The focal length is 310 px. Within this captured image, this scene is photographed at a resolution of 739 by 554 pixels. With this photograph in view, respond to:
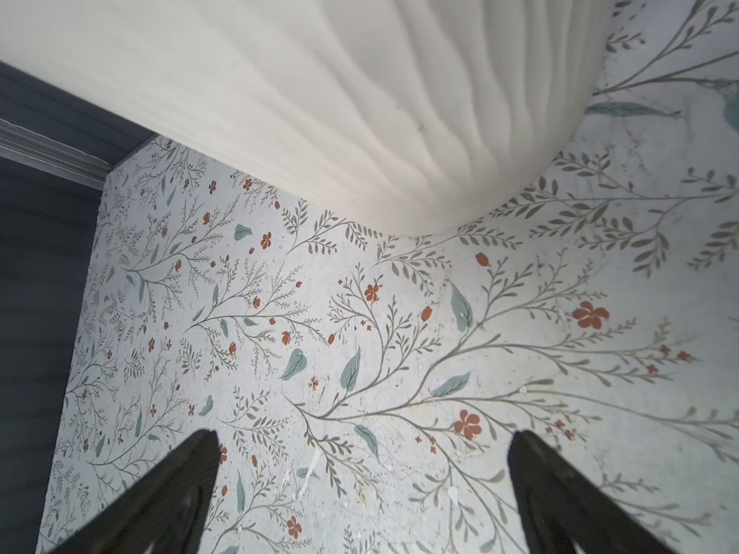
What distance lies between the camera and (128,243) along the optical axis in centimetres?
50.6

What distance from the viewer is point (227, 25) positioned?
0.212 ft

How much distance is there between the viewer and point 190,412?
340mm

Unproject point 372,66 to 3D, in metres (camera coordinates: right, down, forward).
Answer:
(0.001, -0.053, 0.082)

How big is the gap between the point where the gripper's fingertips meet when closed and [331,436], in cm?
16.2

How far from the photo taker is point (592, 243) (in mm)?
173

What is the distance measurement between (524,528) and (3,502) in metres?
0.82

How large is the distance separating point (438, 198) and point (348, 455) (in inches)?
7.18

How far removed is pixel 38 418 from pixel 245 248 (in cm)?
57.7

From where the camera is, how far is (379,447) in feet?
0.72

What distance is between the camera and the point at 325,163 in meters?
0.12

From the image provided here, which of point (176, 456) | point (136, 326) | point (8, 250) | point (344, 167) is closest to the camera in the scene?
point (176, 456)

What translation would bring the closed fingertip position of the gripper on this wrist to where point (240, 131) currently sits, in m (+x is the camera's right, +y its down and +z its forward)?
(-0.039, -0.092, 0.003)

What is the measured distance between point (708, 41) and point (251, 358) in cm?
37.3

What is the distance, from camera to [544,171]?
0.630ft

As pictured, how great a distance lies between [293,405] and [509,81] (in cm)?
25.6

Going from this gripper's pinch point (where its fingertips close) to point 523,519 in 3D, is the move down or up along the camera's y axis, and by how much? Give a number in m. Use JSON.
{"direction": "down", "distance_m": 0.018}

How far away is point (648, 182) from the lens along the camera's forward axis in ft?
0.54

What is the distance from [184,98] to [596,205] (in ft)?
0.66

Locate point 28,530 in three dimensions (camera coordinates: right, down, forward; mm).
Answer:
(-585, 407, 530)

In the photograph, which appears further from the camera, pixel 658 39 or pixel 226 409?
pixel 226 409

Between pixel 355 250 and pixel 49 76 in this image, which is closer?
pixel 49 76

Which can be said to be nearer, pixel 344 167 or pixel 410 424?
pixel 344 167

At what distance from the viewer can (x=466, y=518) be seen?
0.602 ft

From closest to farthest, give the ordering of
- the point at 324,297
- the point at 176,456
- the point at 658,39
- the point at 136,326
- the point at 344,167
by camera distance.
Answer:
1. the point at 176,456
2. the point at 344,167
3. the point at 658,39
4. the point at 324,297
5. the point at 136,326

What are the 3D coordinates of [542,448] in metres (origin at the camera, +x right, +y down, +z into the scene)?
(0.047, 0.043, 0.086)

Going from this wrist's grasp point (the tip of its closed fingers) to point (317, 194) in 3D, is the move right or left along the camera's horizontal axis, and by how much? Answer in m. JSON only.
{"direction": "left", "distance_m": 0.023}
